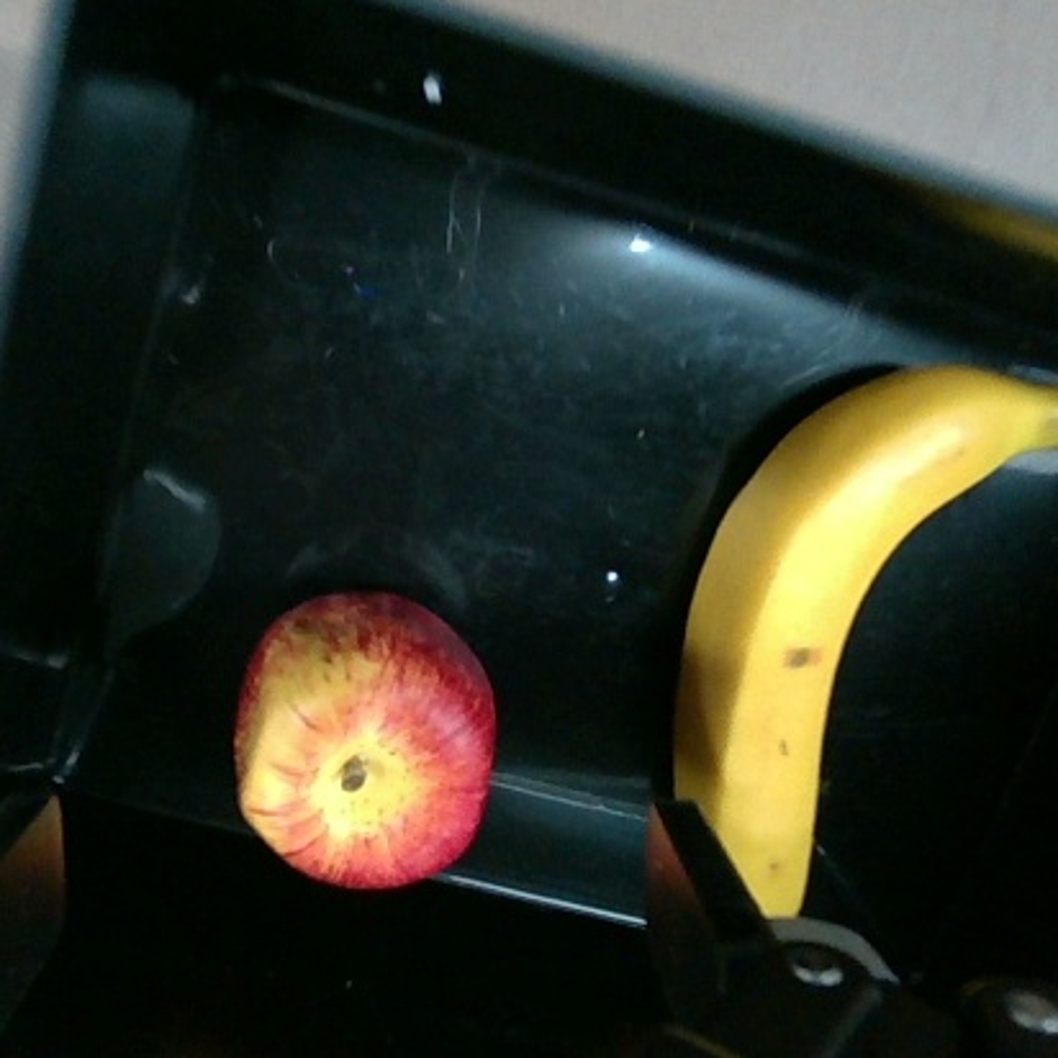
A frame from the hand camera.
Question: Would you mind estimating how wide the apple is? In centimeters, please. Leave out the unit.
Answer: 6.5

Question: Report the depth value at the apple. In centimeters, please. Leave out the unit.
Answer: 24.0

